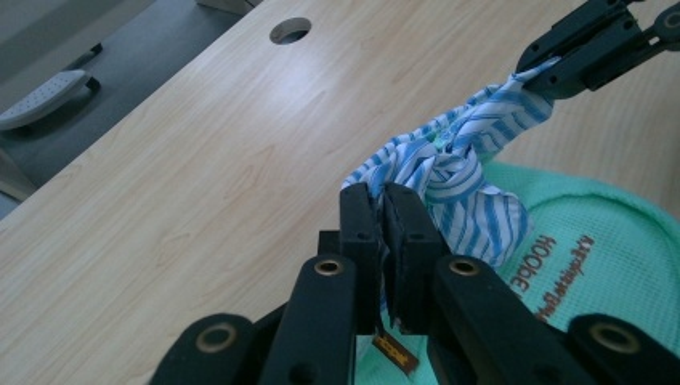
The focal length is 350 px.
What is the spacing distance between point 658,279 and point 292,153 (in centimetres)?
23.9

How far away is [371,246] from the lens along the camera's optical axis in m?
0.079

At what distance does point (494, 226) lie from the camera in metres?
0.151

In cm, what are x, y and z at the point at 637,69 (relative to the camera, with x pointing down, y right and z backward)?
(-8.9, 21.9, -25.2)

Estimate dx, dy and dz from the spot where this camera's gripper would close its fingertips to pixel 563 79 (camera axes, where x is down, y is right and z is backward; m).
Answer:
(-0.050, 0.076, -0.021)

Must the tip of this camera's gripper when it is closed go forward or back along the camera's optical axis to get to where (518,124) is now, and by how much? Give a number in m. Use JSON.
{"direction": "forward", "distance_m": 0.039}

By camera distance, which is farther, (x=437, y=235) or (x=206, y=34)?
(x=206, y=34)

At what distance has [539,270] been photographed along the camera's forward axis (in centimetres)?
19.0

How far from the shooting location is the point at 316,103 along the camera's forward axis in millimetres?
307

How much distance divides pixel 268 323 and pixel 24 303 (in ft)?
0.995

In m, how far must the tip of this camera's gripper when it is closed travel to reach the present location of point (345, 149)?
0.165

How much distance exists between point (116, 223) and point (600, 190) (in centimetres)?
34.7

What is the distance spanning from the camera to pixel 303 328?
56mm

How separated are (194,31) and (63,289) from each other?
143.9 cm

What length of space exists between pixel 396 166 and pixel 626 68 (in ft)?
0.305

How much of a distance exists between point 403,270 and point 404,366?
0.398 ft

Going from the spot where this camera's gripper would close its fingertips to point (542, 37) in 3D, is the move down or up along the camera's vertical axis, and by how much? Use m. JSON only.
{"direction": "up", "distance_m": 0.070}

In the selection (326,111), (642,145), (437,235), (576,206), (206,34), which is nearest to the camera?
(437,235)

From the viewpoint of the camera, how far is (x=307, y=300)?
0.204 ft

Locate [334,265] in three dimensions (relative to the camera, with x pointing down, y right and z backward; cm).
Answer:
(1.6, -0.1, -7.5)

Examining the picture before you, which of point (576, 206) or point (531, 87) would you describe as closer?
point (531, 87)

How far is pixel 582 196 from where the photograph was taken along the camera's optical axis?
0.203 m

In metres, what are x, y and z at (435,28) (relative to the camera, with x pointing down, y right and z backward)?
(-0.155, 0.092, -0.327)

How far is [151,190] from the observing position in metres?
0.296

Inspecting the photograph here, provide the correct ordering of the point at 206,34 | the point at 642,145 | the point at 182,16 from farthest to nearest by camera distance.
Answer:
the point at 182,16
the point at 206,34
the point at 642,145

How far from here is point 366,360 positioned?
181 millimetres

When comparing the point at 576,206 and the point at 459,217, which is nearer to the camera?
the point at 459,217
